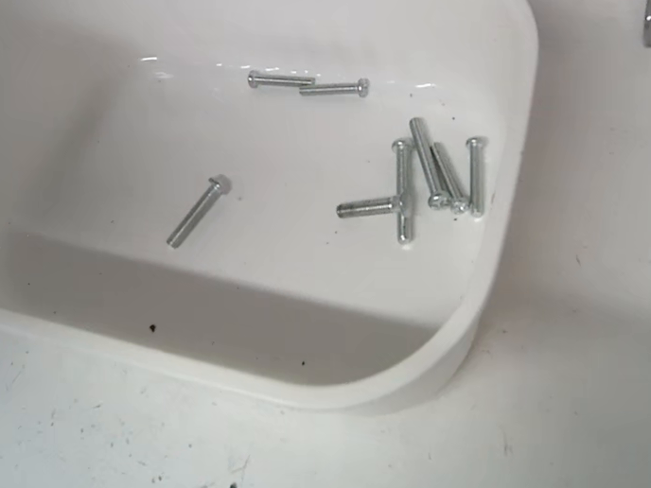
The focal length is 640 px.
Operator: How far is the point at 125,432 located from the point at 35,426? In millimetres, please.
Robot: ~41 millimetres
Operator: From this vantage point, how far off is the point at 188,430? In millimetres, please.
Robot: ~250 millimetres
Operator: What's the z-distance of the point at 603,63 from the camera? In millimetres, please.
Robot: ~266 millimetres
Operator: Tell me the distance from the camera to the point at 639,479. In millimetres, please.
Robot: ~201 millimetres
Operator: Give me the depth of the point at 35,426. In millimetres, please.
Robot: ~270 millimetres
